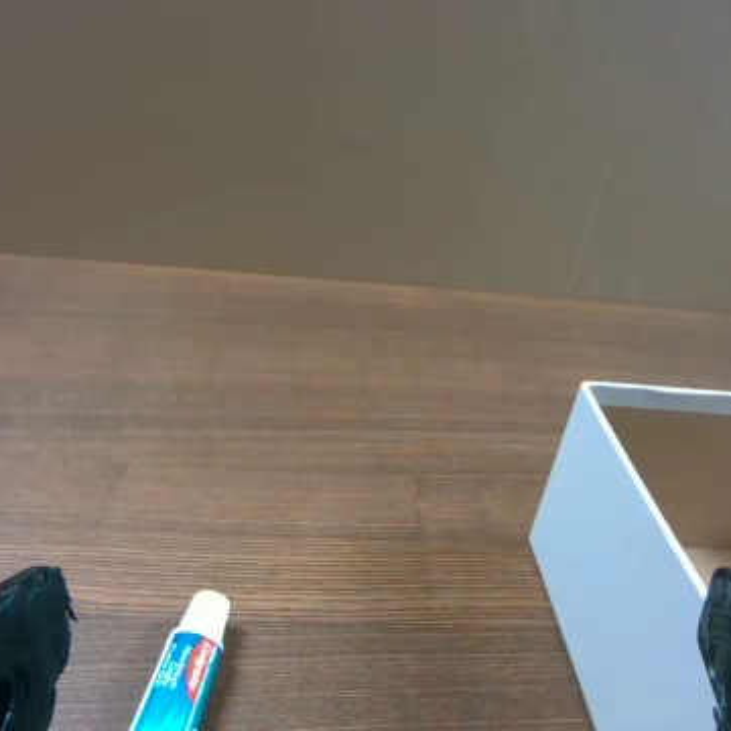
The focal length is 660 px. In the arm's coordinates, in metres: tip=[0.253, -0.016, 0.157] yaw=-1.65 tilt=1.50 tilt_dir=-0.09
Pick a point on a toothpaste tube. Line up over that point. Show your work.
Toothpaste tube: at (191, 652)
Going straight down, the gripper lands: below the picture
Offset right in the picture ≈ -0.055 m
Offset up in the picture ≈ 0.095 m
Picture right, in the arm's axes = (cos(yaw), sin(yaw)) = (cos(-1.65), sin(-1.65)) = (-0.079, -0.997)
Picture up, in the arm's axes = (-sin(yaw), cos(yaw)) = (0.997, -0.079)
Move = offset right × picture right + offset up × picture up = -0.055 × (-0.079, -0.997) + 0.095 × (0.997, -0.079) = (0.099, 0.047) m
New position = tip + move = (0.253, -0.016) + (0.099, 0.047) = (0.352, 0.031) m
Distance to move = √(0.099² + 0.047²) = 0.110 m
Lined up already (within 0.02 m)? 0.110 ≥ 0.02, so no
